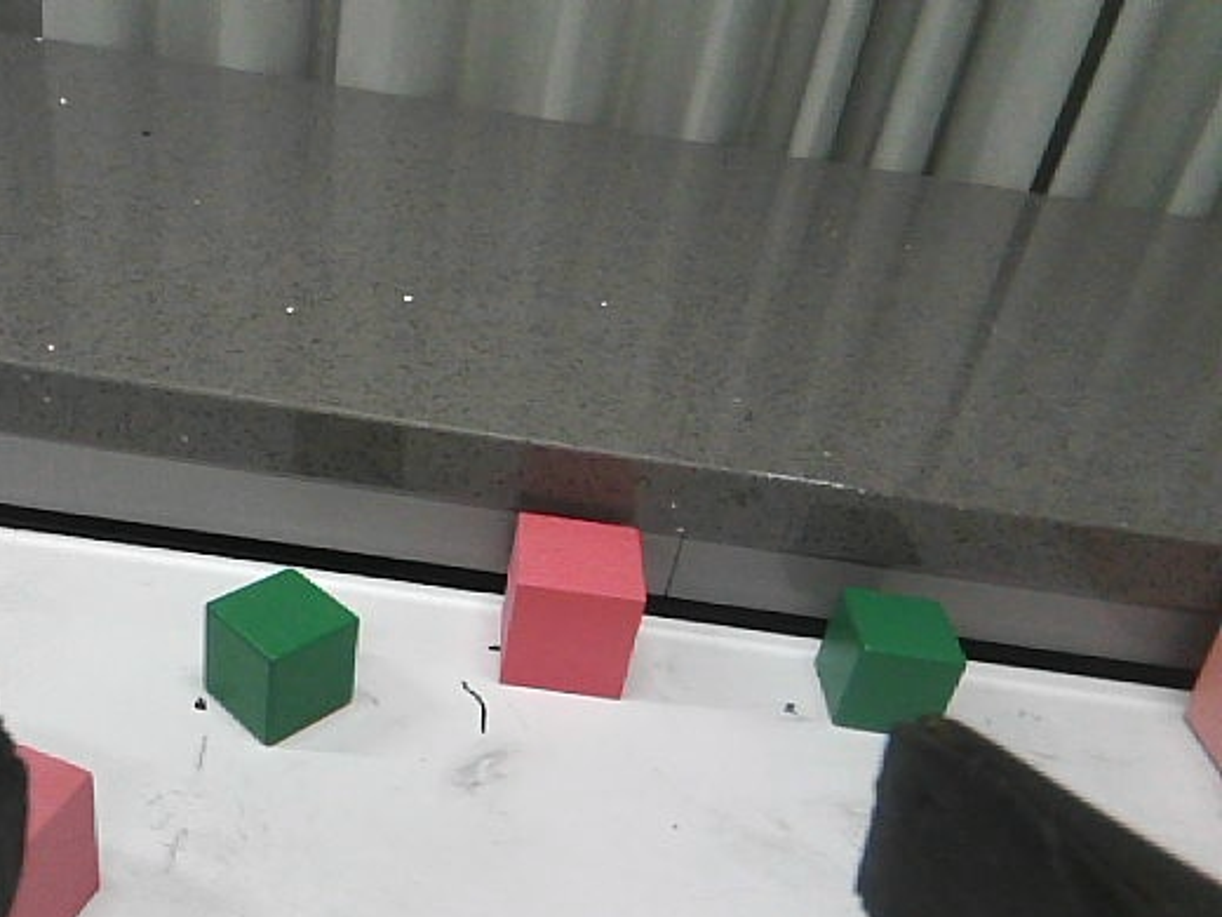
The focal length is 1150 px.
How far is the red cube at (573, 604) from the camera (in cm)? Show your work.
Real span ~ 8.0 cm
Edges: (562, 691), (585, 523)
Span in the image = sqrt((585 - 562)**2 + (691 - 523)**2) = 170 px
Depth = focal length * real span / span in the image = 1150 * 8.0 / 170 = 54.1 cm
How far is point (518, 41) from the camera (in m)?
1.067
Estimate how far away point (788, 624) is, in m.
0.608
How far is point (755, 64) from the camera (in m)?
1.071
